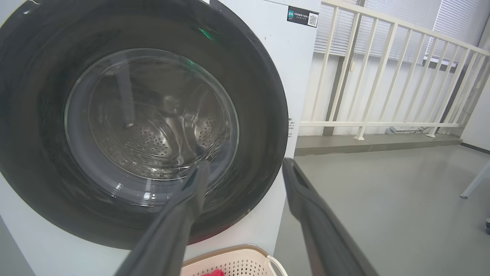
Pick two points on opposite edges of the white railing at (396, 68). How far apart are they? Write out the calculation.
Physical size ≈ 78.1 cm
Edges: (384, 126), (407, 22)
Apparent size = sqrt((407 - 384)^2 + (126 - 22)^2) = 107 px
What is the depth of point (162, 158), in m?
0.397
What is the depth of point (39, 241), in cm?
33.8
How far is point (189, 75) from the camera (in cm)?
32.9
